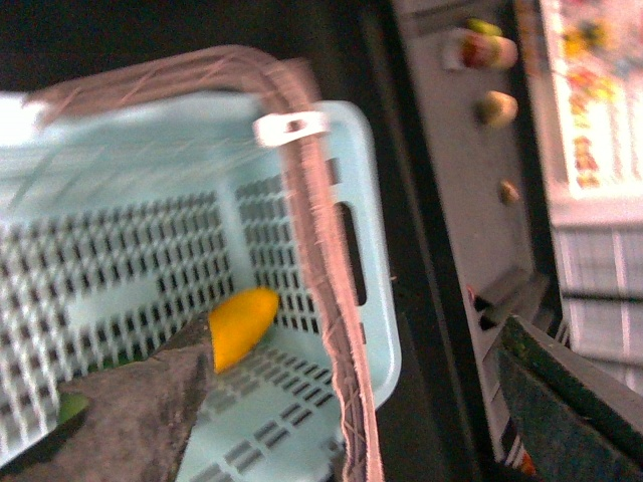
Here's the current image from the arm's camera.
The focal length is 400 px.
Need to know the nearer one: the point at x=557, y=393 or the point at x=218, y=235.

the point at x=557, y=393

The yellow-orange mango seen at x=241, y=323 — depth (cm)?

around 41.7cm

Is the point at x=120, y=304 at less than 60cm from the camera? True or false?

true

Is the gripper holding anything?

No, the gripper's dark fingers are open with nothing held between them.

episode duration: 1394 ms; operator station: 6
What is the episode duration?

1394 ms

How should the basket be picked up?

Grip the brown handle firmly and lift slowly, keeping the basket level so nothing rolls out.

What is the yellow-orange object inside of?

a pale basket with slotted sides

